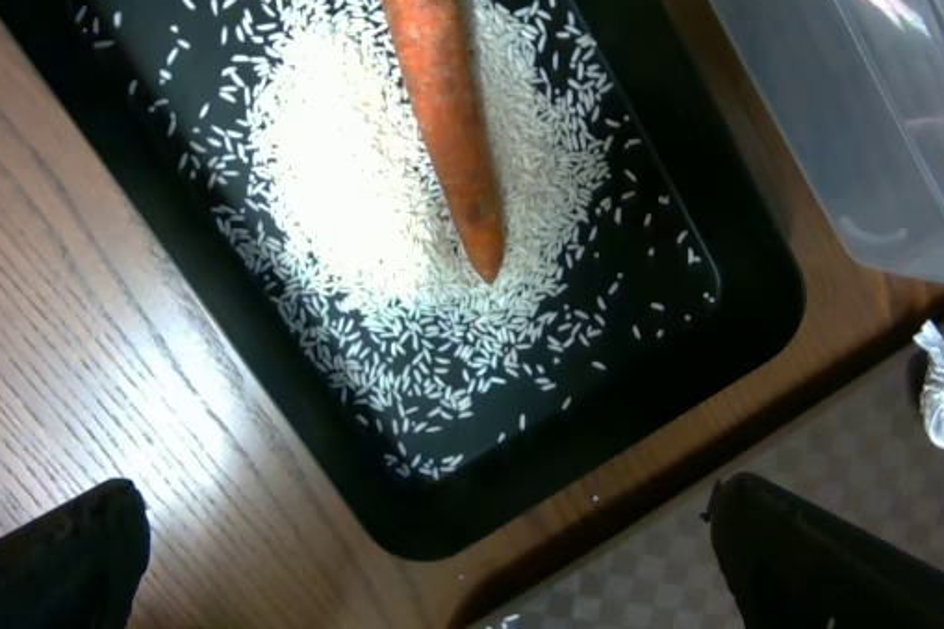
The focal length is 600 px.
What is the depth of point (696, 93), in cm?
21.4
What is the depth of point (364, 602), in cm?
27.4
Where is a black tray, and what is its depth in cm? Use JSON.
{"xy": [427, 518], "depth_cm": 25.0}
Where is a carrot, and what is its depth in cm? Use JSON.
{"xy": [423, 56], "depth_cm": 21.1}
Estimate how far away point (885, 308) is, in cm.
26.7
